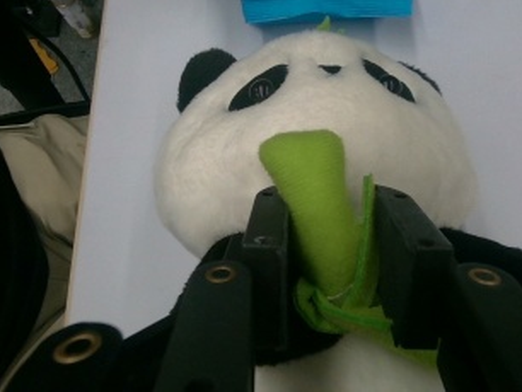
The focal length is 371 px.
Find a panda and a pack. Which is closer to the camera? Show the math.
Panda: at (311, 99), depth ≈ 13.0 cm
Pack: at (324, 0), depth ≈ 23.8 cm
Depths: 13.0 < 23.8
Closer: panda
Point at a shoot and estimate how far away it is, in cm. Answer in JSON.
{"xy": [319, 214], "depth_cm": 9.3}
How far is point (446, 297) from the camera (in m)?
0.071
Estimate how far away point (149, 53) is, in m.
0.269
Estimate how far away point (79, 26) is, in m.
1.087
